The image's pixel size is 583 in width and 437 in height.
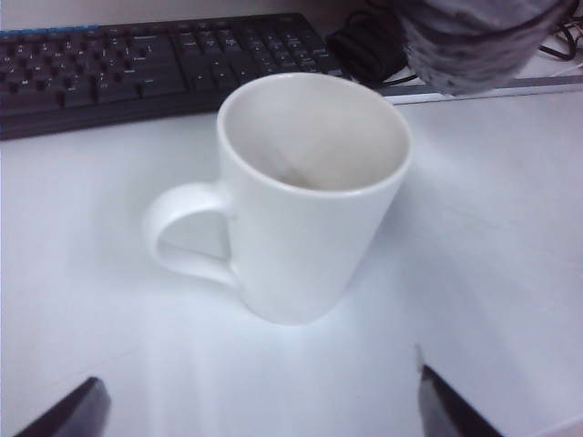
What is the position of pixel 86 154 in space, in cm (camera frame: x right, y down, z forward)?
(-16.4, -5.0, 31.9)

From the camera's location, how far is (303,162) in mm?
240

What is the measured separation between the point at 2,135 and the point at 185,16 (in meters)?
0.250

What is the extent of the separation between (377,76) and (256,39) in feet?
0.411

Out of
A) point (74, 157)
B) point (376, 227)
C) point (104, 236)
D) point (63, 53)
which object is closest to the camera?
point (376, 227)

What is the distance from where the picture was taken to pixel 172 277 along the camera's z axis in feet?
0.851

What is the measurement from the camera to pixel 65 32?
0.388 m

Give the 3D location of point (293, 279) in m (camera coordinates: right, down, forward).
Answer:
(-0.003, 0.029, 0.203)

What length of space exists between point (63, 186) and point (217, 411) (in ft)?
0.638

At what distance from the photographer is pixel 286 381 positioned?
0.227 metres

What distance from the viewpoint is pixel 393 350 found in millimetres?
246

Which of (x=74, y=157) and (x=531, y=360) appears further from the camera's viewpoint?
(x=74, y=157)

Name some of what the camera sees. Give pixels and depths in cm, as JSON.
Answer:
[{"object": "keyboard", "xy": [147, 58], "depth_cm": 37.1}]

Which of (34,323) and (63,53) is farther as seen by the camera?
(63,53)

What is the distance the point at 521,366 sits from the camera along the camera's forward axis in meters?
0.249

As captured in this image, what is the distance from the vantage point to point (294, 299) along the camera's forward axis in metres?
0.220

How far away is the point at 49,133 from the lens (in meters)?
0.326

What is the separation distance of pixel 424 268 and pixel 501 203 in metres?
0.105
